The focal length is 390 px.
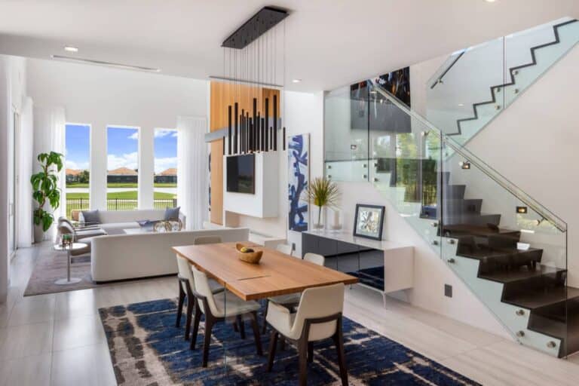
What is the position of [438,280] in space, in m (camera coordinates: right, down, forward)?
(1.70, 1.00, 4.41)

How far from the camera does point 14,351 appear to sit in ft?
10.9

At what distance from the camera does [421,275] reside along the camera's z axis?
182 inches

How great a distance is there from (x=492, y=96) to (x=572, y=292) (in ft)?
7.67

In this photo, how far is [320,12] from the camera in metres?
3.12

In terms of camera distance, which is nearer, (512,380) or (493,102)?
(512,380)

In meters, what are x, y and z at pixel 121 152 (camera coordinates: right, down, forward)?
(-4.51, -1.08, 10.34)

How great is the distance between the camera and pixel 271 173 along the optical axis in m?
7.34

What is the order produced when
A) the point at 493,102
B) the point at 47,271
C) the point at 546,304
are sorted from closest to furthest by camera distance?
the point at 546,304, the point at 493,102, the point at 47,271

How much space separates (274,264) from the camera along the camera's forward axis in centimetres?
354

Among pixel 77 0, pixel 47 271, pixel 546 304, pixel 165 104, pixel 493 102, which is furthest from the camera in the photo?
pixel 165 104

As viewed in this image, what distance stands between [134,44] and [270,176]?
12.6 feet

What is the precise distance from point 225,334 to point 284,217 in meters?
3.70

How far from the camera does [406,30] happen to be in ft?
11.4

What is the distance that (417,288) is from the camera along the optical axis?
4668mm

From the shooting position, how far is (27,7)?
9.88ft

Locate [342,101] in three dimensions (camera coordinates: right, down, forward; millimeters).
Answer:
(783, -1349, 5695)

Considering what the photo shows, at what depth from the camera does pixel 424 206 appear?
14.5 feet

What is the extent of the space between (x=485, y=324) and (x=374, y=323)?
3.63ft

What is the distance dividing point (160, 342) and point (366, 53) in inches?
140

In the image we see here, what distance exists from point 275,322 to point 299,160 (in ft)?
13.3

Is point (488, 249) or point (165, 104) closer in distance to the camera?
point (488, 249)

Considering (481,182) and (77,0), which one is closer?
(77,0)
